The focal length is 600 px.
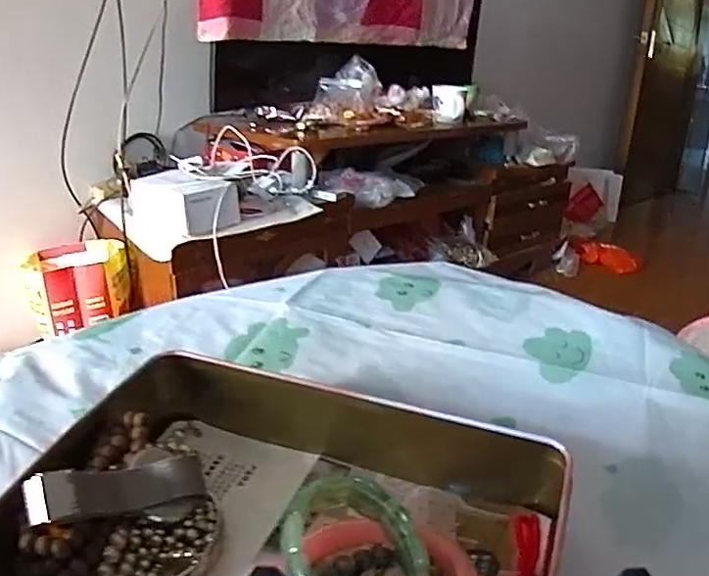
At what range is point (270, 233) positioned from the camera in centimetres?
125.6

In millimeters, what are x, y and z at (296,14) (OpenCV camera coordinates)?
(-167, -708, 1429)

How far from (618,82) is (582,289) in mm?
1417

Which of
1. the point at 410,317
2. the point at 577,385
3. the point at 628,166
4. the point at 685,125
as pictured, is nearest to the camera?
the point at 577,385

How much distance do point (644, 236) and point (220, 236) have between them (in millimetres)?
2314

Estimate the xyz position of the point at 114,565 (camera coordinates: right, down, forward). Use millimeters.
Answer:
(-96, 100, 200)

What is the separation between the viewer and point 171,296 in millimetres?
1199

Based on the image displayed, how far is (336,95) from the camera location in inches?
58.74

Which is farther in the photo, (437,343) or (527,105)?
(527,105)

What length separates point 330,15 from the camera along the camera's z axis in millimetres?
1494

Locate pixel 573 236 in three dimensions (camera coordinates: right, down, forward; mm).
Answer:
(873, -232, 2330)

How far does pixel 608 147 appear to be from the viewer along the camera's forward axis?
2.90 meters

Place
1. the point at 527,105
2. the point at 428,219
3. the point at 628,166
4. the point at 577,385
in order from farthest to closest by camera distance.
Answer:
the point at 628,166
the point at 527,105
the point at 428,219
the point at 577,385

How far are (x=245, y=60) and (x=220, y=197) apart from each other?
50.4 centimetres

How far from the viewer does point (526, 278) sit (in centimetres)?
202.5

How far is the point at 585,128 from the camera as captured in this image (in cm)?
268.9

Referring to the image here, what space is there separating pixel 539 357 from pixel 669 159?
11.850 ft

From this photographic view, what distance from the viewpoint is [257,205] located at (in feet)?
4.13

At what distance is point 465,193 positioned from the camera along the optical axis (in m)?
1.68

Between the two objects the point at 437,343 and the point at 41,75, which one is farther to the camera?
the point at 41,75

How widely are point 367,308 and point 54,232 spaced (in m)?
1.26

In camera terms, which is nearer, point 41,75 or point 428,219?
point 41,75

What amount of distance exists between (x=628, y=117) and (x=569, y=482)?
312.8 centimetres
